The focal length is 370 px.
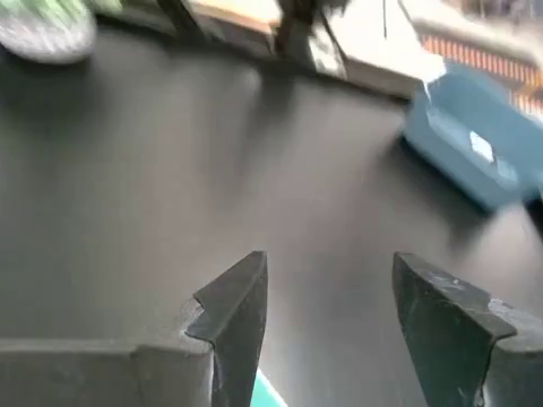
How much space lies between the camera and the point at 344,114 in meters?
0.496

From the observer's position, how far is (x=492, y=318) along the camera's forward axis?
6.3 centimetres

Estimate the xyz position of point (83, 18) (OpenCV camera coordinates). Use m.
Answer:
(-0.192, -0.189, 0.386)

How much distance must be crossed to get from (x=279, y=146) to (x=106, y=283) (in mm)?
229

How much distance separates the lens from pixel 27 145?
333 mm

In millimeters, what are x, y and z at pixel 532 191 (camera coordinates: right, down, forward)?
(313, -14, 422)

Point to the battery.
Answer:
(480, 147)

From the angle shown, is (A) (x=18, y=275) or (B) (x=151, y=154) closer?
(A) (x=18, y=275)

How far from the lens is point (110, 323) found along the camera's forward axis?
0.272 m

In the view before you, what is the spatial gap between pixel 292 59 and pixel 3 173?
0.367 meters

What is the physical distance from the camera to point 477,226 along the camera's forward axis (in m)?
0.441

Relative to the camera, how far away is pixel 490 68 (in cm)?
291.7

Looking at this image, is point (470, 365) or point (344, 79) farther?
point (344, 79)

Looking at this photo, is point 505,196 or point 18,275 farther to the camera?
point 505,196

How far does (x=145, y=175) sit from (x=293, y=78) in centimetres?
26.5

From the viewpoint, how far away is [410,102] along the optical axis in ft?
1.858

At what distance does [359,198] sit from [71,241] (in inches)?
11.03

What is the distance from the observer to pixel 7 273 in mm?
271
